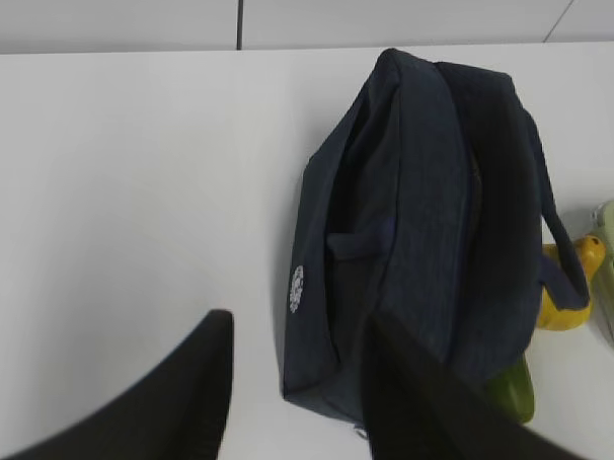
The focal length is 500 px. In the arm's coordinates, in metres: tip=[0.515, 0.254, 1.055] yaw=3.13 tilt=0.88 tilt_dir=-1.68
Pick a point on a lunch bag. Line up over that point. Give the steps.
Lunch bag: at (411, 227)
Going straight down, the gripper lands at: (248, 435)
Offset right in the picture ≈ 0.068 m
Offset up in the picture ≈ 0.082 m
Picture right, in the arm's axes = (cos(yaw), sin(yaw)) = (cos(3.13), sin(3.13)) = (-1.000, 0.012)
Picture up, in the arm's axes = (-sin(yaw), cos(yaw)) = (-0.012, -1.000)
Move = offset right × picture right + offset up × picture up = 0.068 × (-1.000, 0.012) + 0.082 × (-0.012, -1.000) = (-0.069, -0.081) m
Target = tip + move = (0.515, 0.254) + (-0.069, -0.081) = (0.446, 0.173) m
Length of the move = √((-0.069)² + (-0.081)²) = 0.106 m
Lined up before moving (within 0.02 m)? 0.106 ≥ 0.02, so no
